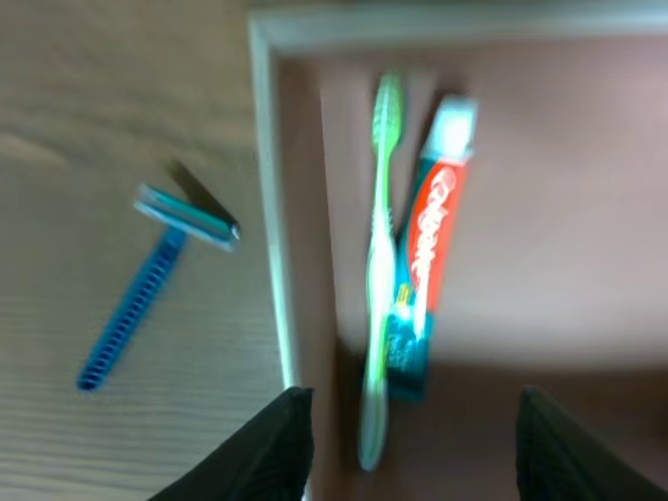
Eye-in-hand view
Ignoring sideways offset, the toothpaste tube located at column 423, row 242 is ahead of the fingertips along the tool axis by 106 millimetres.
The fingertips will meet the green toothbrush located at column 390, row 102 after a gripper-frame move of 5 millimetres to the left, 43 millimetres up and 140 millimetres forward.
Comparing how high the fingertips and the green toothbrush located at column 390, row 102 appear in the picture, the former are lower.
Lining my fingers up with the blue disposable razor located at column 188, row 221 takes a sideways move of 99 millimetres to the left.
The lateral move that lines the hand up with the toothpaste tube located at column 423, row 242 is 9 millimetres to the right.
